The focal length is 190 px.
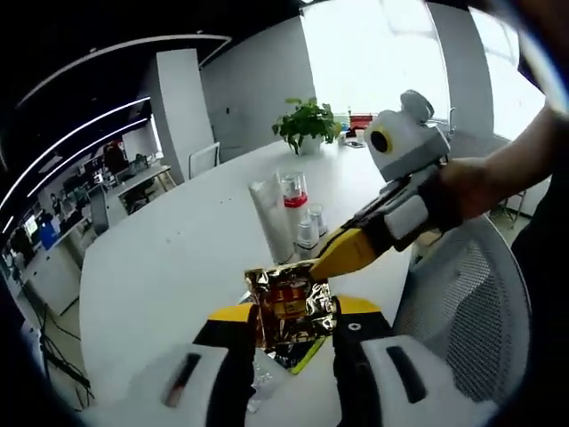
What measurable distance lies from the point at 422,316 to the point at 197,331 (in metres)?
0.35

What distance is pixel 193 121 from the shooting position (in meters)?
2.40

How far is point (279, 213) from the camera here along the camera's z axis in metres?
0.28

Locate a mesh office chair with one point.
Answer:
[471, 311]

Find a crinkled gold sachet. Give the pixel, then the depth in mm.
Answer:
(289, 301), 124 mm

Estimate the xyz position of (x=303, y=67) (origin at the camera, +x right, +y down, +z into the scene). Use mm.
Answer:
(214, -2007, 2012)

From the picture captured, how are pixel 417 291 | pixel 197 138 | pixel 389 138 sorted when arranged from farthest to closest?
pixel 197 138 → pixel 417 291 → pixel 389 138

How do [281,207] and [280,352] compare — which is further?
[281,207]

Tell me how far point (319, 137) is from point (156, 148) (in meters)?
5.61

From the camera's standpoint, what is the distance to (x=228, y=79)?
266.7 centimetres

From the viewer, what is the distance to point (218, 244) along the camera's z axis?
44.7cm

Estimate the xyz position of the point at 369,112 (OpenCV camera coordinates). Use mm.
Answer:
(1020, -1253, 1950)

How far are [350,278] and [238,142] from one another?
3.48 metres

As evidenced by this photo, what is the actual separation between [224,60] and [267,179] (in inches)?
147.99

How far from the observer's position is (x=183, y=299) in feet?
0.99

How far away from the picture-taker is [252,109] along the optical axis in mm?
2787

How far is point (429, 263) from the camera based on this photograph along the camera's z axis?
0.23m

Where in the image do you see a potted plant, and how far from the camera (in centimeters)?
[307,120], 90.1 centimeters

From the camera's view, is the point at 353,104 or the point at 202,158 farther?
the point at 353,104

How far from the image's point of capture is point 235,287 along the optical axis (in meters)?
0.32
